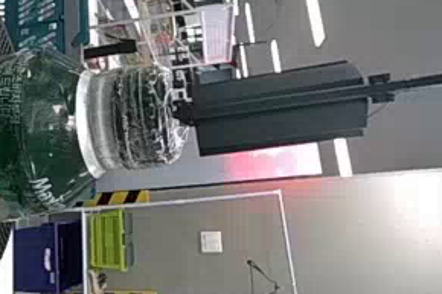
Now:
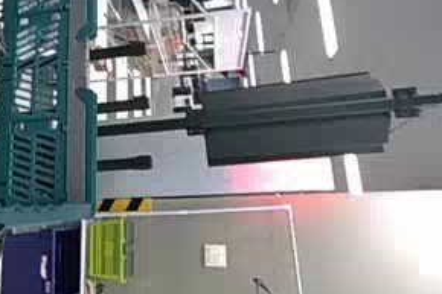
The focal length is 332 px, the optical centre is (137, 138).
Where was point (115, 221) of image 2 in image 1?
[113, 213]
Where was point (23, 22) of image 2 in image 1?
[24, 32]
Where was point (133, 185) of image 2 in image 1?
[130, 177]
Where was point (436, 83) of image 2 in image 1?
[416, 67]
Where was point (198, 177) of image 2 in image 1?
[191, 167]
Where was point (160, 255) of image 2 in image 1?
[159, 243]
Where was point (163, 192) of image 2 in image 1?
[159, 184]
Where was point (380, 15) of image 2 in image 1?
[363, 4]
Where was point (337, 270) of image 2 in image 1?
[327, 250]
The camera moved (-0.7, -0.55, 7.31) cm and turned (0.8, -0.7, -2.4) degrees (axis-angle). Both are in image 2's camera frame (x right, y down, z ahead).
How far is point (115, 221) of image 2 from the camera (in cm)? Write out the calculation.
In image 1: (113, 213)
Lens distortion: small
With the camera's turn undone = (113, 213) rotated by (-0.8, 0.7, 2.4) degrees = (114, 217)
Shift in y = 217 - 221 = -4 px, too small to triangulate
Depth ≈ 184.9 cm
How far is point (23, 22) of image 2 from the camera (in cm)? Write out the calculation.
In image 1: (24, 32)
Lens distortion: small
With the camera's turn undone = (24, 32) rotated by (-0.8, 0.7, 2.4) degrees = (33, 33)
Shift in y = 33 - 22 = 11 px
Pixels from centre = 33 - 138 = -105 px
Depth = (focal length × move down - pixels from centre × move ahead) / shift = (332 × (-0.55) - (-105) × 7.31) / 11 = (-182.6 - (-767.55)) / 11 = 584.95 / 11 = 53.2 cm
